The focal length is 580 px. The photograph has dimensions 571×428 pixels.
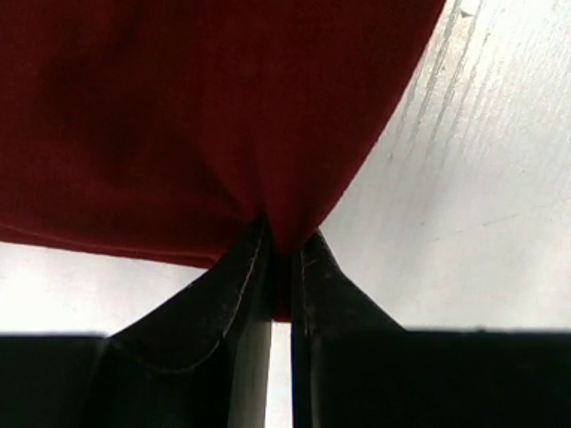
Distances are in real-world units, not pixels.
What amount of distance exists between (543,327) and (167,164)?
0.425 feet

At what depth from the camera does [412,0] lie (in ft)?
0.418

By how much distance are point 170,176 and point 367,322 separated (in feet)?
0.266

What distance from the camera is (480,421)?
0.102 ft

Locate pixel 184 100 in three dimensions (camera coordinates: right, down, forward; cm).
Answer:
(-2.5, -2.8, 14.1)

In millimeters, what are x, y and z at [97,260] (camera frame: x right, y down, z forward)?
(-54, 13, 170)

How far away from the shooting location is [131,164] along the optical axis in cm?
14.9

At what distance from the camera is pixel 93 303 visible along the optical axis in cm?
17.8

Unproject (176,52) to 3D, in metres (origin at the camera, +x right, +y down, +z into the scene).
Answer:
(-0.026, -0.038, 0.137)

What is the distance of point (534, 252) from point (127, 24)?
0.429 ft

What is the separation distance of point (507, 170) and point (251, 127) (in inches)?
2.87

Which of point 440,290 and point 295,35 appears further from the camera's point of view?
point 440,290

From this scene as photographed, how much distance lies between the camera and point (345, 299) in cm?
9.5

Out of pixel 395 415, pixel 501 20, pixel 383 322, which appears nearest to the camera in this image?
pixel 395 415

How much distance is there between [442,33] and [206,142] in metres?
0.064

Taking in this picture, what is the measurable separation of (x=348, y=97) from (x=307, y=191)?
0.024 metres

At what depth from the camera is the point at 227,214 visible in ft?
0.504

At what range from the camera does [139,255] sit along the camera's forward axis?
6.59 inches

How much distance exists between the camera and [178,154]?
147 millimetres

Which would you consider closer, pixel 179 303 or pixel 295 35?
pixel 179 303

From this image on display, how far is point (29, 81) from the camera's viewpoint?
0.458 ft

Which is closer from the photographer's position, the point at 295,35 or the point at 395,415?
the point at 395,415

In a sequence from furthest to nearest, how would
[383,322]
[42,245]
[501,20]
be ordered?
1. [42,245]
2. [501,20]
3. [383,322]
